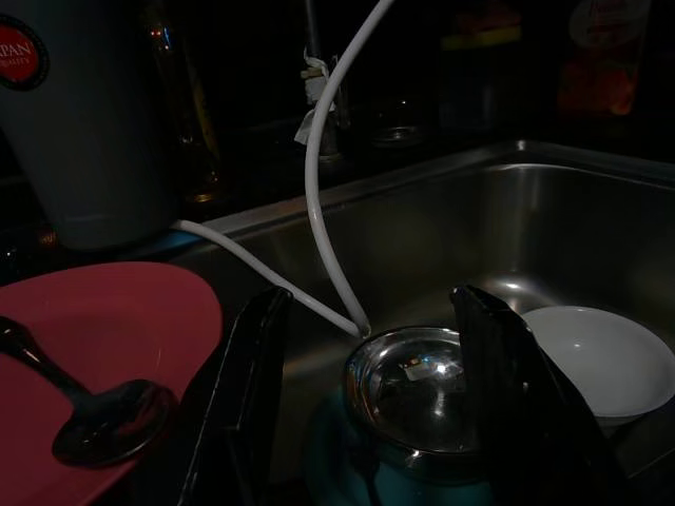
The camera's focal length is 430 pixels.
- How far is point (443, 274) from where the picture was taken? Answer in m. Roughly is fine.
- Point (443, 274) sits about 0.53 m away.
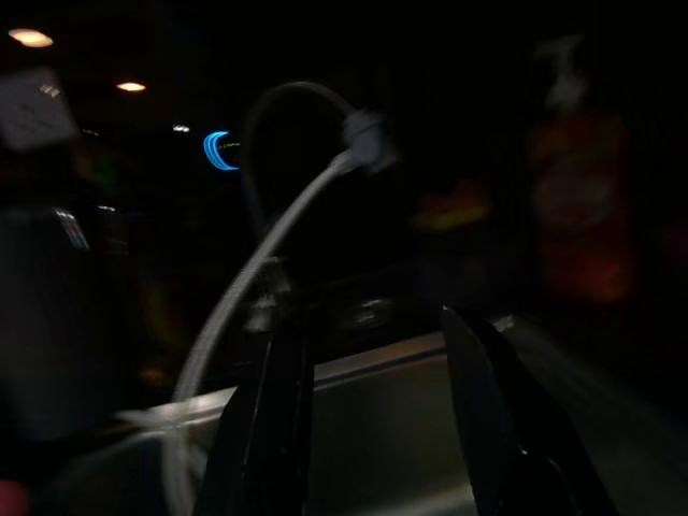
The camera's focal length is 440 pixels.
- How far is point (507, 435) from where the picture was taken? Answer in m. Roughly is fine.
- Point (507, 435) sits about 0.07 m away.
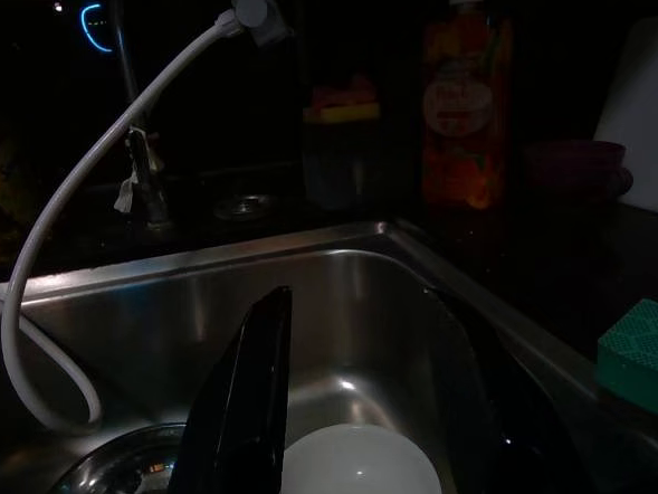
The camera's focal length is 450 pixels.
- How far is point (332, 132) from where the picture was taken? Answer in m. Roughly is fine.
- Point (332, 132) sits about 0.49 m away.
